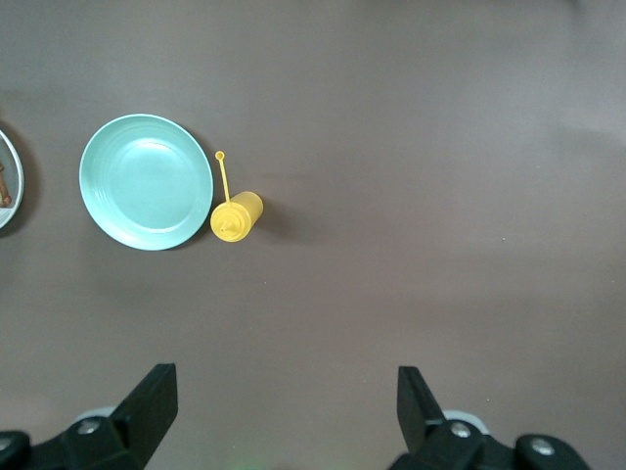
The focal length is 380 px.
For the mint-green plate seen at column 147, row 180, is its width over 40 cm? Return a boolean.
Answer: False
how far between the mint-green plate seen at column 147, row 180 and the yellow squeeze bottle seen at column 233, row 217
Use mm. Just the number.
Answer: 224
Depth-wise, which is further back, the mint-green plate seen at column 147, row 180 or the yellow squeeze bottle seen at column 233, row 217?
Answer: mint-green plate
